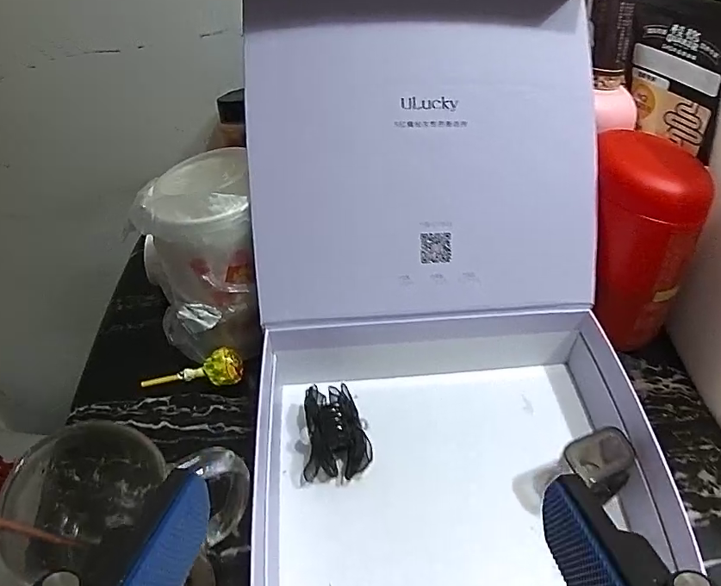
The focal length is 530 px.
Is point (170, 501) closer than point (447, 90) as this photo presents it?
Yes

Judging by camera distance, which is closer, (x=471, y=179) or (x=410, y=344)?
(x=471, y=179)

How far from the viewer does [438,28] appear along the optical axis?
11.82 inches

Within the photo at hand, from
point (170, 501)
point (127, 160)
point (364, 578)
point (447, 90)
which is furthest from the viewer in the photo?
point (127, 160)

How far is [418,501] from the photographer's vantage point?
0.299 m

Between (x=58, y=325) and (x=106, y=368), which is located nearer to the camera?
(x=106, y=368)

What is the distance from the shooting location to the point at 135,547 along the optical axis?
0.258 feet

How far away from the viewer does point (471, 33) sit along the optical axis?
30.1 cm

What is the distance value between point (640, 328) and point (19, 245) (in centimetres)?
67.5

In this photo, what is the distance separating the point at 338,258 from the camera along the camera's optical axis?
32.8 cm

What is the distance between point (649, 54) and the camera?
0.367 m

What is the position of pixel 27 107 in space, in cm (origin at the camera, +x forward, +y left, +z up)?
(45.5, 35.1, 20.3)

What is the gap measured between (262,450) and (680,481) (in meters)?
0.279

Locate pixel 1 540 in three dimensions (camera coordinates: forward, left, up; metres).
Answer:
(0.168, 0.154, -0.101)

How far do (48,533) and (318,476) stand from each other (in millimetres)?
169

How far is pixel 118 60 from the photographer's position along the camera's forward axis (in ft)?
1.444

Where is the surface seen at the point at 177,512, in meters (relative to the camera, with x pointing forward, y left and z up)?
(0.093, 0.036, -0.042)

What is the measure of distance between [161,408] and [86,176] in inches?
11.97

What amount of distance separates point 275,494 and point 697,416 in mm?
313

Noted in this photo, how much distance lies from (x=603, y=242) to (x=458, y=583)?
0.792 feet

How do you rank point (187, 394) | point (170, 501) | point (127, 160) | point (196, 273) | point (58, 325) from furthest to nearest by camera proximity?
1. point (58, 325)
2. point (127, 160)
3. point (187, 394)
4. point (196, 273)
5. point (170, 501)

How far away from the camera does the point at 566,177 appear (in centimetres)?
32.2

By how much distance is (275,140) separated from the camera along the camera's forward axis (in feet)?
1.022
